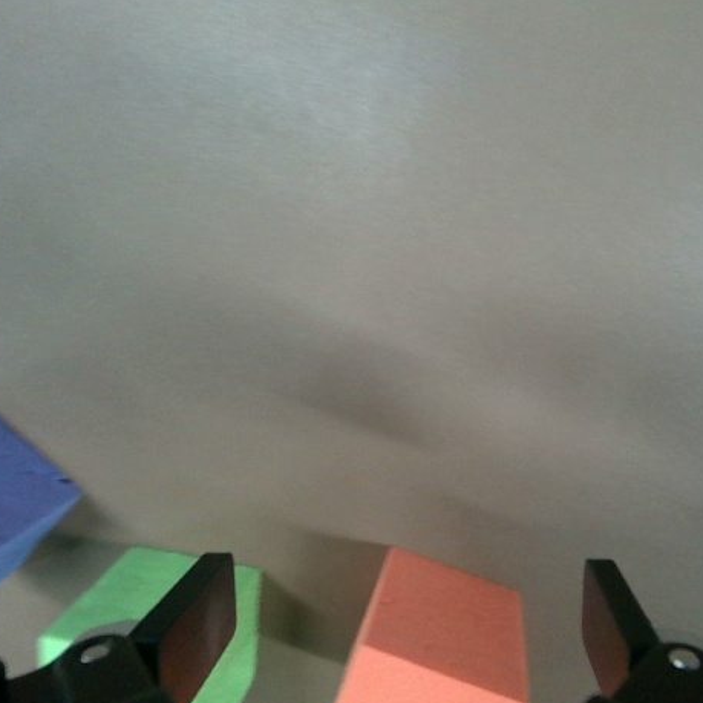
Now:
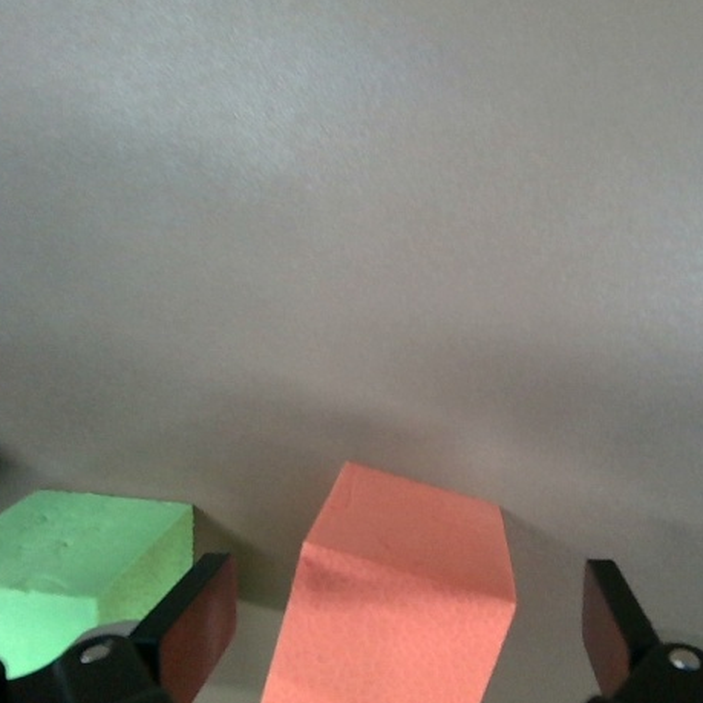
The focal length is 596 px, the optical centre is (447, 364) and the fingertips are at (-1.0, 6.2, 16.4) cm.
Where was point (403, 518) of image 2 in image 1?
[439, 612]
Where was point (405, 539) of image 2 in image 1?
[440, 637]
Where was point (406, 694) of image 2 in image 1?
out of view
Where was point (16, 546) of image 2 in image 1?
[124, 608]
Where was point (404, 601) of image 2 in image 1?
[438, 697]
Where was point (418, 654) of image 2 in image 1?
out of view
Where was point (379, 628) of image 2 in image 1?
out of view
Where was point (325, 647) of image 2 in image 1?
out of view
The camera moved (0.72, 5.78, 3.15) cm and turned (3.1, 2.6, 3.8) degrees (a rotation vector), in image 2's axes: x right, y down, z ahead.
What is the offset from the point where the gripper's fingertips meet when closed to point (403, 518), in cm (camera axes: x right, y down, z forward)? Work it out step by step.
In image 1: (439, 612)
Lens distortion: small
With the camera's turn undone = (439, 612) rotated by (-3.1, -2.6, -3.8) degrees = (429, 652)
Shift in y = 652 - 518 = 134 px
Pixels from centre = 652 - 364 = 288 px
Depth = (focal length * move down - pixels from centre * move ahead) / shift = (596 * 5.78 - 288 * 3.15) / 134 = (3444.88 - 907.2) / 134 = 2537.68 / 134 = 18.9 cm
Right of the camera = (x - centre x) * depth / focal length = (403 - 447) * 18.9 / 596 = -1.4 cm
Down from the camera = (y - centre y) * depth / focal length = (518 - 364) * 18.9 / 596 = 4.9 cm
Offset = (right, down, depth) - fingertips = (-1.4, 4.9, 18.9) - (-1.0, 6.2, 16.4) = (-0.4, -1.3, 2.5) cm
If I closed now, would that point be between the fingertips? no
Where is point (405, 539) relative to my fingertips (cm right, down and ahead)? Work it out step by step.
In image 1: (440, 637)
Lens distortion: small
With the camera's turn undone = (440, 637) rotated by (-3.1, -2.6, -3.8) degrees = (432, 678)
Shift in y = 678 - 539 = 139 px
Pixels from centre = 678 - 364 = 314 px
Depth = (focal length * move down - pixels from centre * move ahead) / shift = (596 * 5.78 - 314 * 3.15) / 139 = (3444.88 - 989.1) / 139 = 2455.78 / 139 = 17.7 cm
Right of the camera = (x - centre x) * depth / focal length = (405 - 447) * 17.7 / 596 = -1.2 cm
Down from the camera = (y - centre y) * depth / focal length = (539 - 364) * 17.7 / 596 = 5.2 cm
Offset = (right, down, depth) - fingertips = (-1.2, 5.2, 17.7) - (-1.0, 6.2, 16.4) = (-0.2, -1.0, 1.3) cm
If I closed now, would that point be between the fingertips? maybe
